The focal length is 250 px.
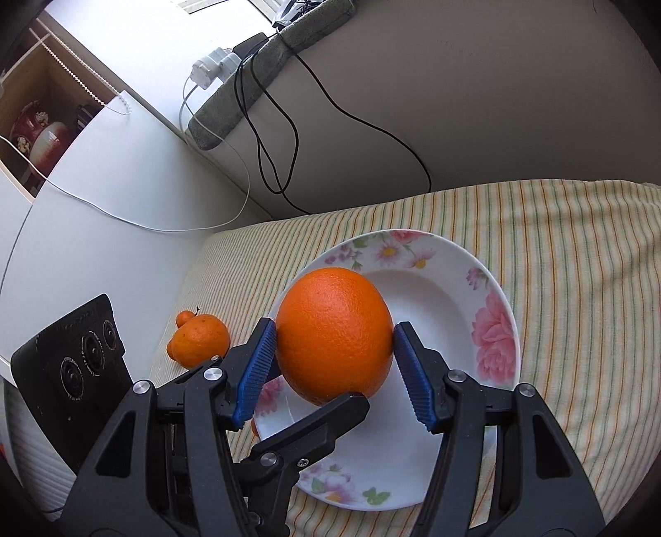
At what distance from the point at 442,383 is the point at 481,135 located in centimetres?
31.8

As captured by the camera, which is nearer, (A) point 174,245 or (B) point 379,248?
(B) point 379,248

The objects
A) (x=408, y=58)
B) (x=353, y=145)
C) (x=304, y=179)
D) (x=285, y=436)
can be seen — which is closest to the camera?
(x=285, y=436)

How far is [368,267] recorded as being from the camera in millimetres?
182

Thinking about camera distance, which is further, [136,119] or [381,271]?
[136,119]

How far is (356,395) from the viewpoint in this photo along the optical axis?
9.6cm

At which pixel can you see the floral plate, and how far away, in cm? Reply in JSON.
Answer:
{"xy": [492, 298], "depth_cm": 11.0}

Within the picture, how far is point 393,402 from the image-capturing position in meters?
0.14

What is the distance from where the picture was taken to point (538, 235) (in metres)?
0.13

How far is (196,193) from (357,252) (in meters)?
0.47

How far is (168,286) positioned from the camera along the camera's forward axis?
1.479ft

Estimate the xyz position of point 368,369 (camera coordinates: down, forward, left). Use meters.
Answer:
(0.048, 0.105, -0.016)

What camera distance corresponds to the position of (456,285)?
5.23 inches

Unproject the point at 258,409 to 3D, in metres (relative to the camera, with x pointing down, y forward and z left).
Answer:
(0.108, 0.156, 0.053)

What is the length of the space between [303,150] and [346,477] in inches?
16.57

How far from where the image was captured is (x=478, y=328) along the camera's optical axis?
0.375 feet

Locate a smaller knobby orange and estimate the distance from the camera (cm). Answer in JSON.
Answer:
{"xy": [200, 341], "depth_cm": 23.4}

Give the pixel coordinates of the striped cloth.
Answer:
[578, 269]

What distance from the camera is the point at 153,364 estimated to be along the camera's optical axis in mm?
395

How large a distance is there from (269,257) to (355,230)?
0.396 ft
